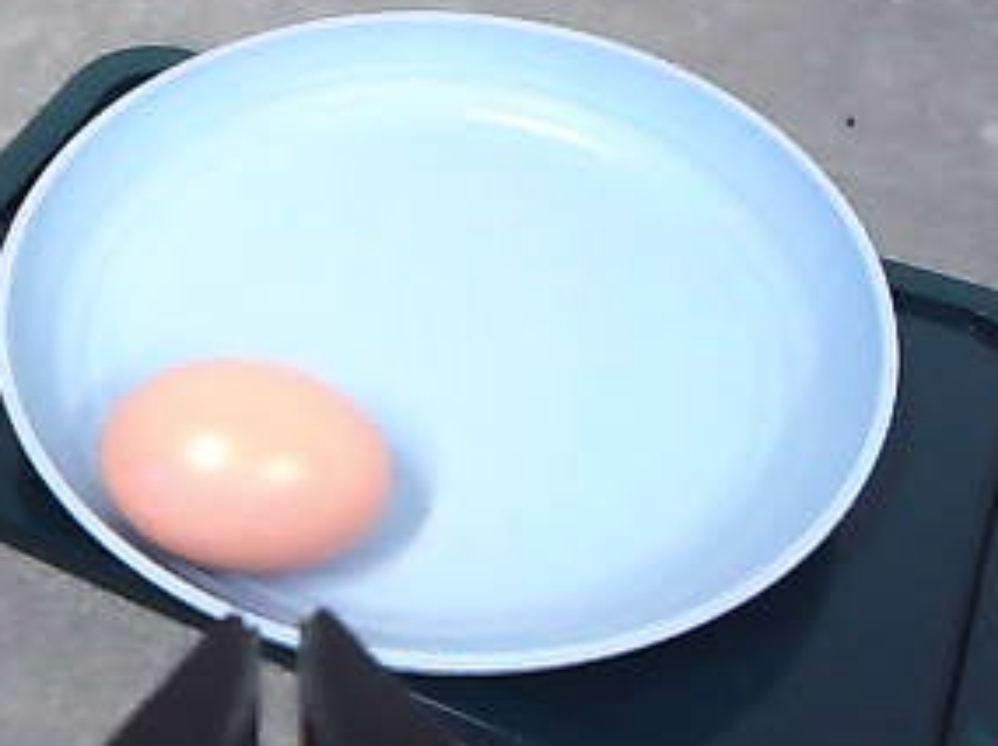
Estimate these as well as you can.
breadth of the egg: 5.7 cm
the egg vs the plate farther: The plate
range the plate near <604, 309> to the egg near <236, 460>: 11.6 cm
